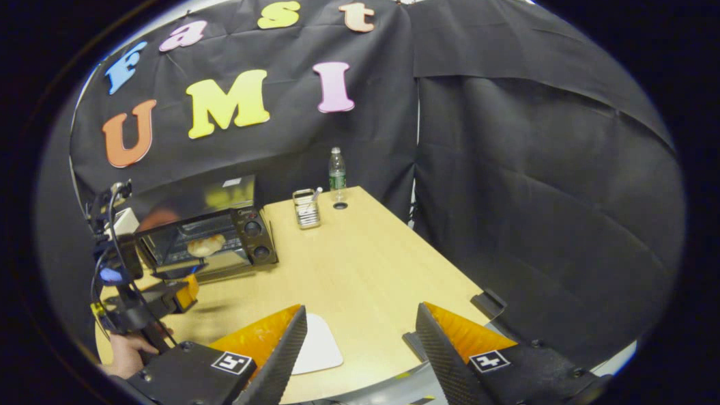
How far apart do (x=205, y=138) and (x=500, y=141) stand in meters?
1.166

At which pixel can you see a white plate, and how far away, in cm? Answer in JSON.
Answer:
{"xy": [319, 346], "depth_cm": 29.1}

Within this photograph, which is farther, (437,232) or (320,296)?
(437,232)

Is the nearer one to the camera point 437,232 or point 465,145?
point 465,145

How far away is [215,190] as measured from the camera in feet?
1.693

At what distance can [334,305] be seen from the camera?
1.266 feet

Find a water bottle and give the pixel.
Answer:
[337,167]

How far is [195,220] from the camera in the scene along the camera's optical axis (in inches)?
14.62

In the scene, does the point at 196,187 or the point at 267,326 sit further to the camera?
the point at 196,187

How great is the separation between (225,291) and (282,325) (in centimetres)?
43.5

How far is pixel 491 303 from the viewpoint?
0.333 metres

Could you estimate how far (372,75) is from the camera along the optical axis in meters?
0.915

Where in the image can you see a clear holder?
(306, 208)

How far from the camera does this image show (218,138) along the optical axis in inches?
28.89

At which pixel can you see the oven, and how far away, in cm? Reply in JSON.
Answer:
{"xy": [213, 244], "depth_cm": 43.8}

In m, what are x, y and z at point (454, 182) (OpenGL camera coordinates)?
(0.441, 0.114, -0.960)

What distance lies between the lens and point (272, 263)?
0.498 metres

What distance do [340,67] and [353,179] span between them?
64.3 centimetres

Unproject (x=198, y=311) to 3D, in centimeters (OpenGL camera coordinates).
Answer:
(-36.9, -26.8, -33.3)

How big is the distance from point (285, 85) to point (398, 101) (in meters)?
0.561

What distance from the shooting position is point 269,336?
0.284 ft
